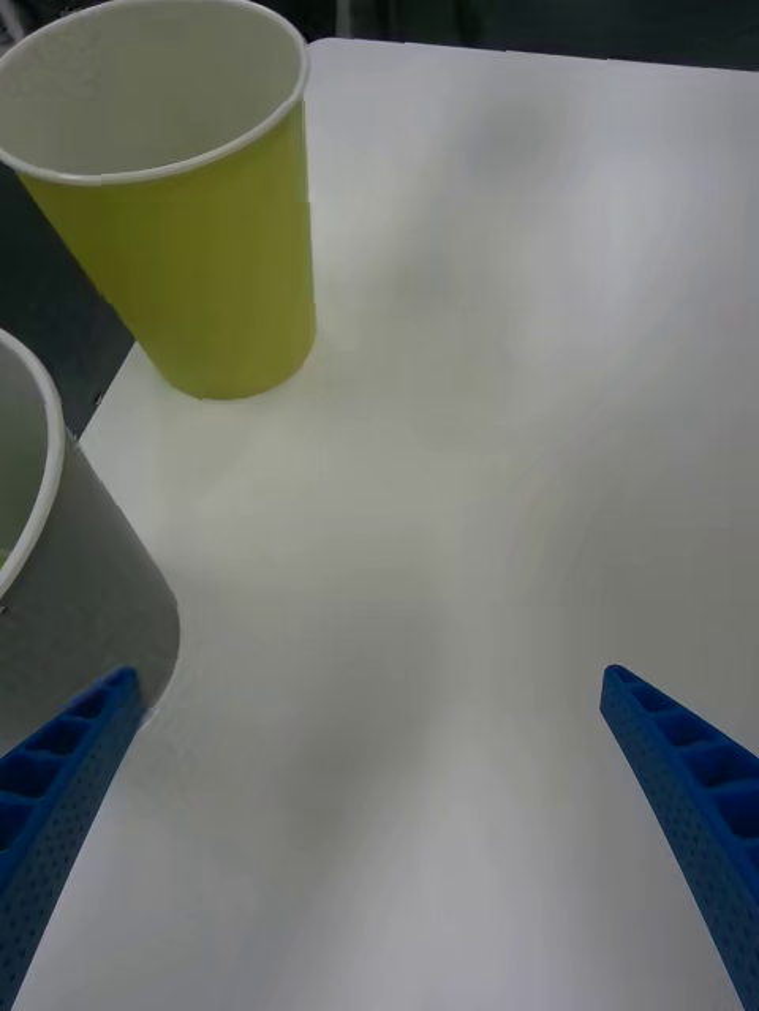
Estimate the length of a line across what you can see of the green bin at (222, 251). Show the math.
Actual size ≈ 17.5 cm
Edges: (35, 204), (307, 195)
Size in the image = sqrt((307 - 35)^2 + (204 - 195)^2) = 272 px
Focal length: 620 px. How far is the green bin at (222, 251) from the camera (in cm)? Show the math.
Depth = focal length * actual size / size in the image = 620 * 17.5 / 272 = 39.9 cm
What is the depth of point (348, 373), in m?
0.557
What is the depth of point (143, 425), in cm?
54.2
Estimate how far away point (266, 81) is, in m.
0.443
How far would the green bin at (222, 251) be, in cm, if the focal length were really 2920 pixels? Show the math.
Depth = focal length * actual size / size in the image = 2920 * 17.5 / 272 = 187.9 cm
